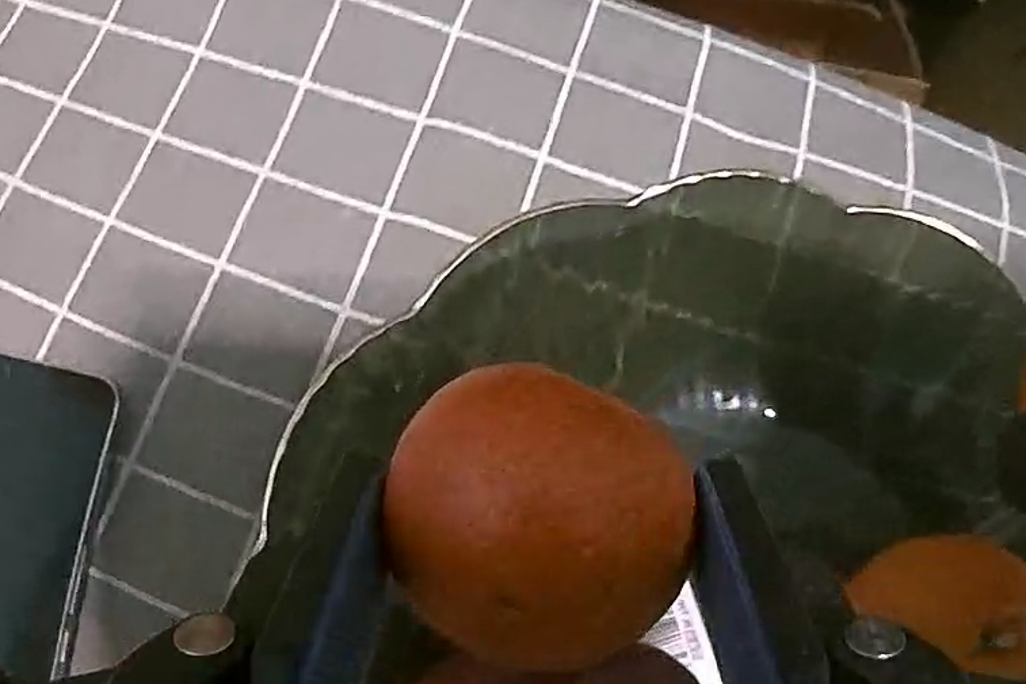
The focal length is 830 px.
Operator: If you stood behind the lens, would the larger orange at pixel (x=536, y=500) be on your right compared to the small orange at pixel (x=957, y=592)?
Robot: no
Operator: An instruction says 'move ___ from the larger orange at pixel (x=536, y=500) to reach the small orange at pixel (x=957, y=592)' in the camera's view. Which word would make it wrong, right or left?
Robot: left
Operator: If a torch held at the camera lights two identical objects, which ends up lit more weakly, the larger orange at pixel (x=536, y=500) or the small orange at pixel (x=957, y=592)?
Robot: the small orange
